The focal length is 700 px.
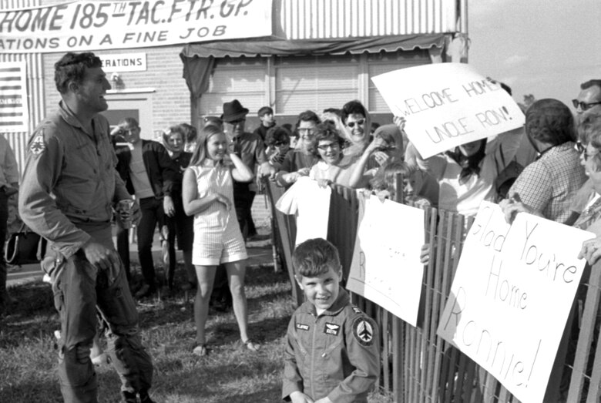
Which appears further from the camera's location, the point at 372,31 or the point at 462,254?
the point at 372,31

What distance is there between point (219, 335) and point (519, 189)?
318 cm

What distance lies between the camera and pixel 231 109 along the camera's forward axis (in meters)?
7.71

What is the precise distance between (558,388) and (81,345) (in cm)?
247

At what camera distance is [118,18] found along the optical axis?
13.0 m

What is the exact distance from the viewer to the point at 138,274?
26.5 feet

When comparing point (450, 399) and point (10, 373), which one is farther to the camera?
point (10, 373)

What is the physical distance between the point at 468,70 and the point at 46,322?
4451mm

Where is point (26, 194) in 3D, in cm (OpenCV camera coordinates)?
(-139, -4, 354)

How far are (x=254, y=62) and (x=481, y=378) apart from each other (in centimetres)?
1060

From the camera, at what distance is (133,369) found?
412 centimetres

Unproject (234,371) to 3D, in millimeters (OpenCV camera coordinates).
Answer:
(-476, 1224, 5039)

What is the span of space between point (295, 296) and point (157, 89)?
7891 millimetres

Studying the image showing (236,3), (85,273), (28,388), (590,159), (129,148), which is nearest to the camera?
(590,159)

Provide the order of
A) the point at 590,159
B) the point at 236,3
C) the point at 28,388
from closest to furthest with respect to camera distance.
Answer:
the point at 590,159 < the point at 28,388 < the point at 236,3

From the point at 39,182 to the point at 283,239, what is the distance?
318 cm

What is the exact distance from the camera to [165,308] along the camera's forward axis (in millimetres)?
6820

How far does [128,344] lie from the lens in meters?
4.07

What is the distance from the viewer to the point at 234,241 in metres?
5.42

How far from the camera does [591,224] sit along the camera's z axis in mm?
2775

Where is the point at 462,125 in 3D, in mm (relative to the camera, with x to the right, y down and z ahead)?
(914, -430, 3936)

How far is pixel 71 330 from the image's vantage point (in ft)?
12.2

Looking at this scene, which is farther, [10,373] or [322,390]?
[10,373]
